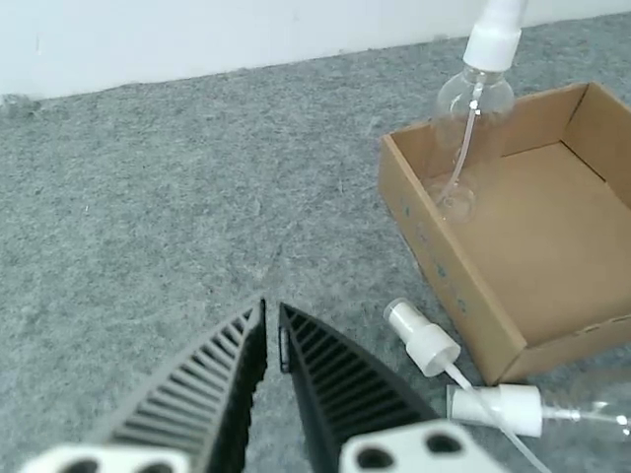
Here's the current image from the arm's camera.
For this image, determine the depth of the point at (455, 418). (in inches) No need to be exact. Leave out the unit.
9
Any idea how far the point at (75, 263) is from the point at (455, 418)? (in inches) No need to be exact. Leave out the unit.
11
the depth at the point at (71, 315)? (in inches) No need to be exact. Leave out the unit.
12
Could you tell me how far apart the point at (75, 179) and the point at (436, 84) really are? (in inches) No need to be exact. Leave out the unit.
14
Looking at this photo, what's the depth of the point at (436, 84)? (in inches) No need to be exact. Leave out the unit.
18
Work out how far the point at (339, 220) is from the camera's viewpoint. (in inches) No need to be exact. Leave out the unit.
14
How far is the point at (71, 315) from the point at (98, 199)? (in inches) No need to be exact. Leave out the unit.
4
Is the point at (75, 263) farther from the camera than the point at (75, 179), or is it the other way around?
point at (75, 179)
